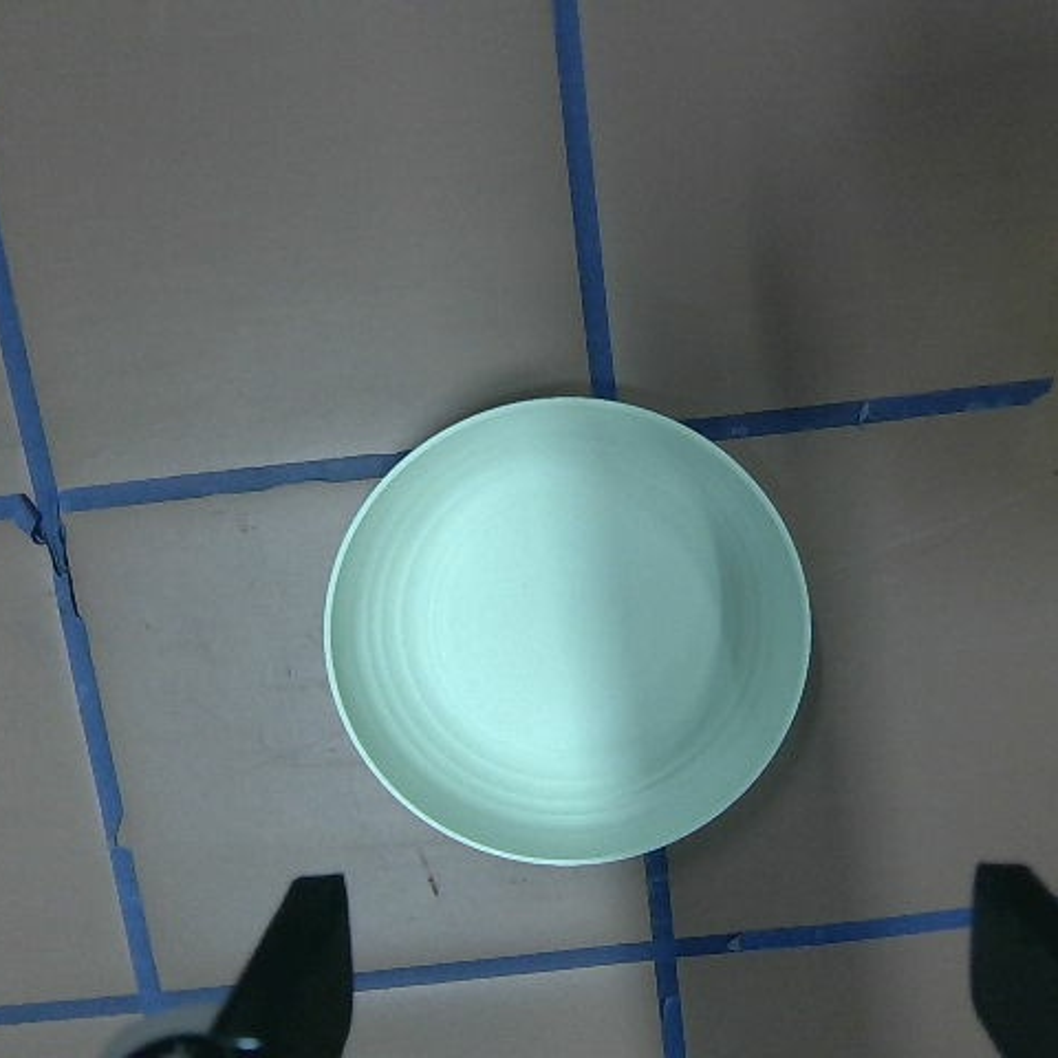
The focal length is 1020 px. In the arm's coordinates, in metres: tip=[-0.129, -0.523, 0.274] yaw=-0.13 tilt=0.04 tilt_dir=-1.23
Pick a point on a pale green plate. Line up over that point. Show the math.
Pale green plate: pixel (565, 616)
Where the gripper would land: (596, 571)
Offset right in the picture ≈ -0.014 m
Offset up in the picture ≈ -0.019 m
Picture right, in the arm's axes = (cos(yaw), sin(yaw)) = (cos(-0.13), sin(-0.13)) = (0.992, -0.130)
Picture up, in the arm's axes = (-sin(yaw), cos(yaw)) = (0.130, 0.992)
Move = offset right × picture right + offset up × picture up = -0.014 × (0.992, -0.130) + (-0.019) × (0.130, 0.992) = (-0.016, -0.017) m
New position = tip + move = (-0.129, -0.523) + (-0.016, -0.017) = (-0.145, -0.540) m
Length of the move = √((-0.016)² + (-0.017)²) = 0.023 m
Lined up before moving (within 0.02 m)? 0.023 ≥ 0.02, so no
